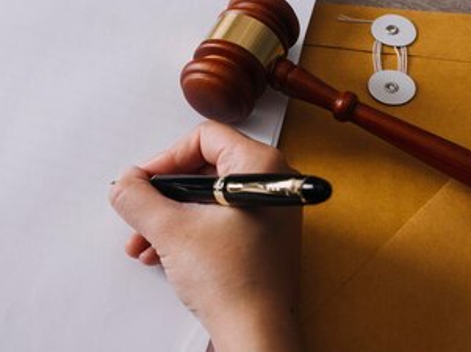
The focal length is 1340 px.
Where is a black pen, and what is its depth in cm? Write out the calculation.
Position in the image: (246, 190)
Opposite edges: (154, 186), (332, 191)
Size in pixels = sqrt((332 - 154)^2 + (191 - 186)^2) = 178 px
Actual size: about 8.9 cm
Distance from the camera = focal length * actual size / size in pixels = 1340 * 8.9 / 178 = 67.0 cm
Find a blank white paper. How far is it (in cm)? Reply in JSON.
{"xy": [30, 182], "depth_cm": 74.7}
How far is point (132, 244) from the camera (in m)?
0.719
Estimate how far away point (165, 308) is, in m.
0.709
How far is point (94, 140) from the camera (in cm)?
76.3
